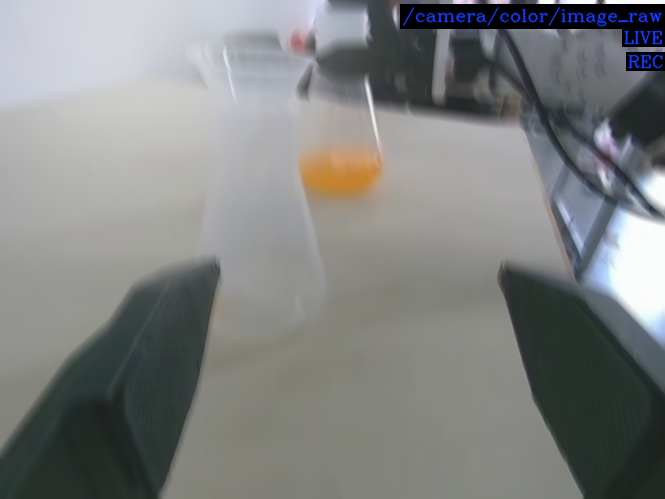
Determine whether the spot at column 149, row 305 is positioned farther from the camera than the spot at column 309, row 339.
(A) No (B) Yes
A

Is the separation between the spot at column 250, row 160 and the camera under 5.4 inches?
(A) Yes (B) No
B

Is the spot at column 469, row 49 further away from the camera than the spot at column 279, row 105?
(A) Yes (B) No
A

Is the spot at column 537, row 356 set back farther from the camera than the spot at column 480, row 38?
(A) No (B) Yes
A

